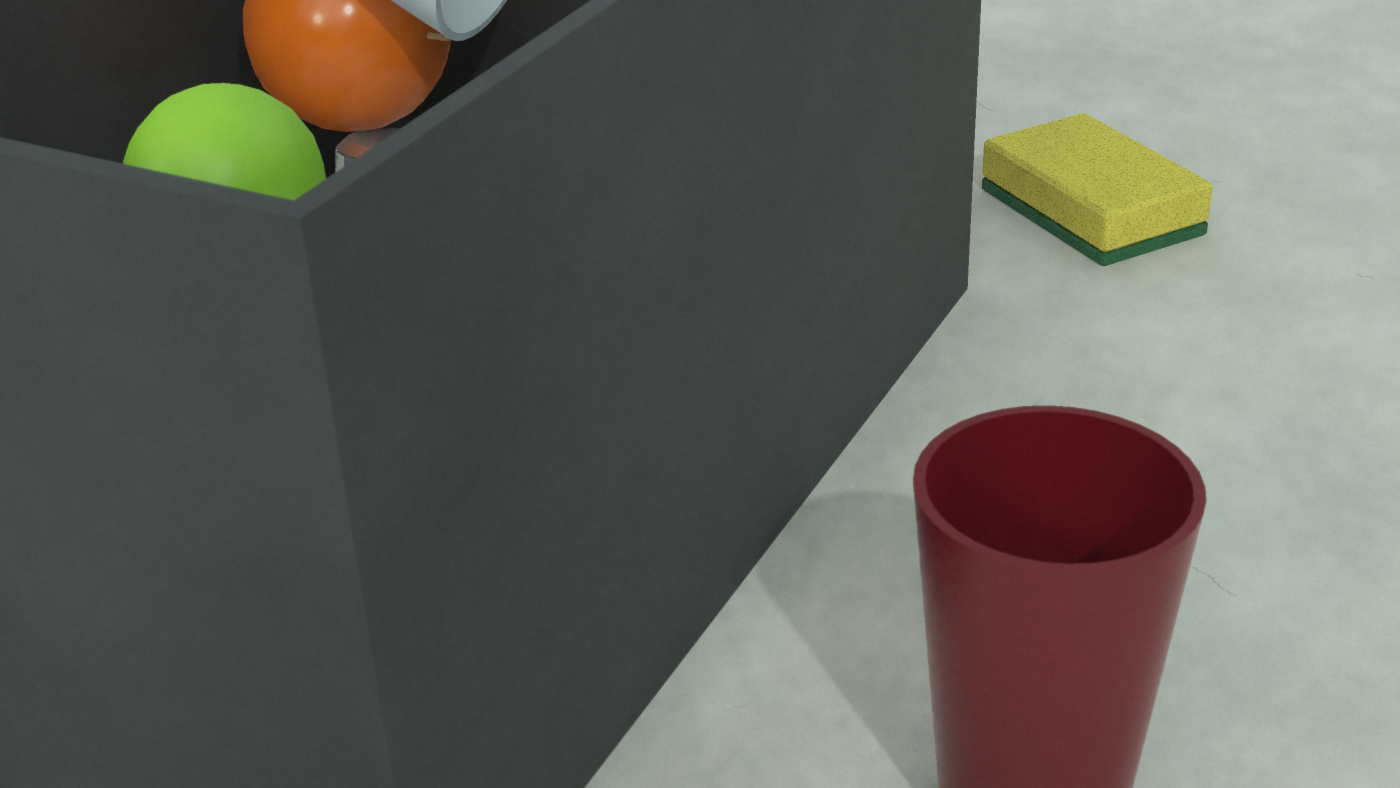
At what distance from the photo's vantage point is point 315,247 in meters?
0.37

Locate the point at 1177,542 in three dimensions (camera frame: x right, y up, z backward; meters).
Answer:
(0.112, -0.035, -0.441)

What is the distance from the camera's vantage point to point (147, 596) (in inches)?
17.61

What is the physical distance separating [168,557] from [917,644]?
247 millimetres

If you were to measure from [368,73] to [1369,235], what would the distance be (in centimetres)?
42.6

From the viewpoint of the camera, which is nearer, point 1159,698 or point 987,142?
point 1159,698

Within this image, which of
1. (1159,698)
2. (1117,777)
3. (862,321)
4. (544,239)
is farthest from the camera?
(862,321)

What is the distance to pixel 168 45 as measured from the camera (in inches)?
29.27

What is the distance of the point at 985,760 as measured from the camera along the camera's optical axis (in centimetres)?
48.1

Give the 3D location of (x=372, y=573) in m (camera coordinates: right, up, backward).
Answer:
(-0.072, -0.039, -0.411)

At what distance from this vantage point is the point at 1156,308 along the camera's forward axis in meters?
0.76

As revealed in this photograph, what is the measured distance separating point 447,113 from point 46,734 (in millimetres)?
218

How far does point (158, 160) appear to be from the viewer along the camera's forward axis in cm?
54.1

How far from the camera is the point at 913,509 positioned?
2.122 feet

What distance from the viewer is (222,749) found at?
0.47 meters

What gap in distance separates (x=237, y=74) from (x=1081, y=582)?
483 mm

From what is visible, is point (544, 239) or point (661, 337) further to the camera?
point (661, 337)

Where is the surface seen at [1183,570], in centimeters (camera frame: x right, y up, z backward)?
(11.6, -4.2, -45.1)

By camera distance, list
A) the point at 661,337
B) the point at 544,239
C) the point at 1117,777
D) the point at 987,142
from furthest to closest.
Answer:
the point at 987,142
the point at 661,337
the point at 1117,777
the point at 544,239

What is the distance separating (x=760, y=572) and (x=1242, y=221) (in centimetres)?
32.3

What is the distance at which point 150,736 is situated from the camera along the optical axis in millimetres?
478

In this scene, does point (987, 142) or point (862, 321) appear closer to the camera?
point (862, 321)

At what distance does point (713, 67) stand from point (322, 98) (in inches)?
10.27
